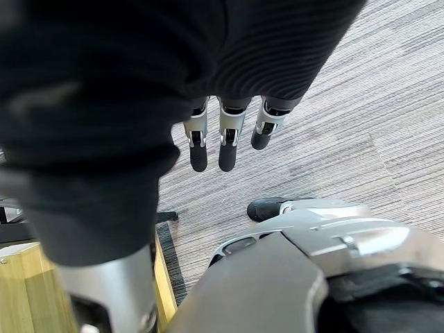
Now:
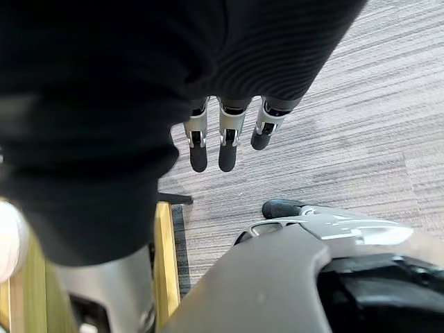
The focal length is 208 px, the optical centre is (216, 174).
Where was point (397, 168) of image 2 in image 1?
[366, 149]
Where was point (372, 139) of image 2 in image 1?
[338, 126]
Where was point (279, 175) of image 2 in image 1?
[257, 175]
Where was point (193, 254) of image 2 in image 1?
[187, 270]
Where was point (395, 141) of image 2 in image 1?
[360, 124]
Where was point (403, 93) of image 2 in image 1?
[359, 77]
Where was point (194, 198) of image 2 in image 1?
[179, 213]
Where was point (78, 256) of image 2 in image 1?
on the gripper
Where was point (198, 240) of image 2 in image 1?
[190, 254]
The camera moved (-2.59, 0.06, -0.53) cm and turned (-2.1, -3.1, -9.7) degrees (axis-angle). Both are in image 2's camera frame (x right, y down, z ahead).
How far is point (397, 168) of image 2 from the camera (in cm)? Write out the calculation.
Match in image 1: (366, 149)
Lens distortion: small
With the camera's turn undone = (366, 149) rotated by (2.1, 3.1, 9.7) degrees = (387, 168)
Shift in x = 387 - 397 = -10 px
Pixels from centre = 387 - 216 = 171 px
Depth = (focal length * move right - pixels from centre * move ahead) / shift = (208 * (-2.59) - 171 * (-0.53)) / (-10) = (-538.72 - (-90.63)) / (-10) = -448.09 / (-10) = 44.8 cm
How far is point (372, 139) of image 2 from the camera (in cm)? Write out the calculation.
Match in image 1: (338, 126)
Lens distortion: small
With the camera's turn undone = (338, 126) rotated by (2.1, 3.1, 9.7) degrees = (362, 139)
Shift in x = 362 - 372 = -10 px
Pixels from centre = 362 - 216 = 146 px
Depth = (focal length * move right - pixels from centre * move ahead) / shift = (208 * (-2.59) - 146 * (-0.53)) / (-10) = (-538.72 - (-77.38)) / (-10) = -461.34 / (-10) = 46.1 cm
